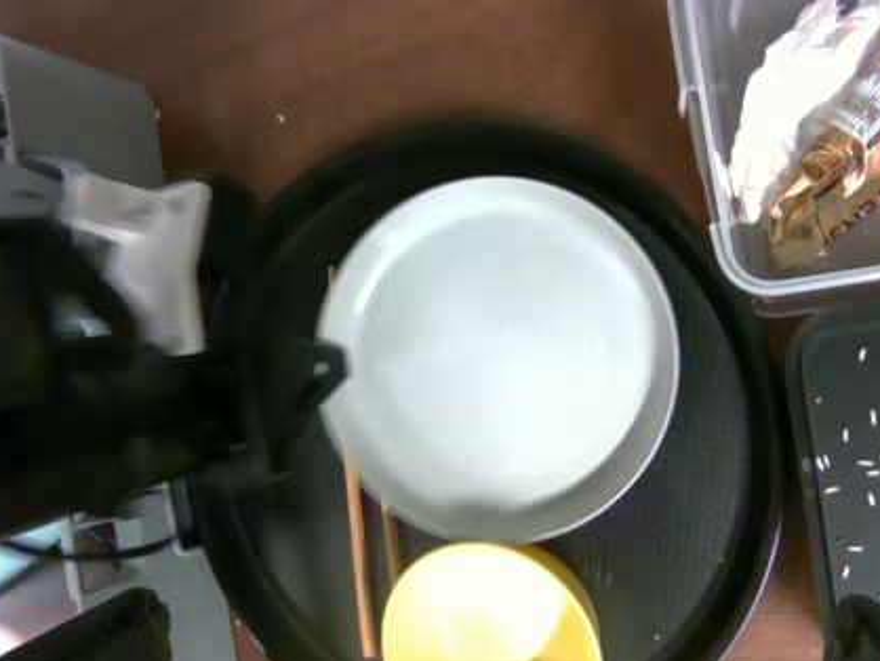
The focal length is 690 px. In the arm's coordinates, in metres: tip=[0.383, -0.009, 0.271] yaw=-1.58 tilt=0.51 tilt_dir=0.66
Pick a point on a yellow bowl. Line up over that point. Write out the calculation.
Yellow bowl: pixel (491, 653)
Spot straight below the gripper: (672, 428)
Error right in the picture: about -0.099 m
Error up in the picture: about -0.134 m
Picture right, in the arm's axes = (cos(yaw), sin(yaw)) = (cos(-1.58), sin(-1.58)) = (-0.009, -1.000)
Picture up, in the arm's axes = (-sin(yaw), cos(yaw)) = (1.000, -0.009)
Move = error right * picture right + error up * picture up = -0.099 * (-0.009, -1.000) + (-0.134) * (1.000, -0.009) = (-0.133, 0.100) m
Target = tip + move = (0.383, -0.009) + (-0.133, 0.100) = (0.250, 0.091) m
Distance to move = sqrt((-0.133)^2 + 0.100^2) = 0.166 m
Lined up to begin with (within 0.02 m)? 0.166 >= 0.02, so no
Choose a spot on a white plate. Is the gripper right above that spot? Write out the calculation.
White plate: pixel (495, 316)
Spot straight below the gripper: (672, 428)
Error right in the picture: about -0.097 m
Error up in the picture: about 0.059 m
Picture right, in the arm's axes = (cos(yaw), sin(yaw)) = (cos(-1.58), sin(-1.58)) = (-0.009, -1.000)
Picture up, in the arm's axes = (-sin(yaw), cos(yaw)) = (1.000, -0.009)
Move = error right * picture right + error up * picture up = -0.097 * (-0.009, -1.000) + 0.059 * (1.000, -0.009) = (0.060, 0.096) m
Target = tip + move = (0.383, -0.009) + (0.060, 0.096) = (0.443, 0.087) m
Distance to move = sqrt(0.060^2 + 0.096^2) = 0.113 m
Lined up (within 0.02 m)? 0.113 >= 0.02, so no
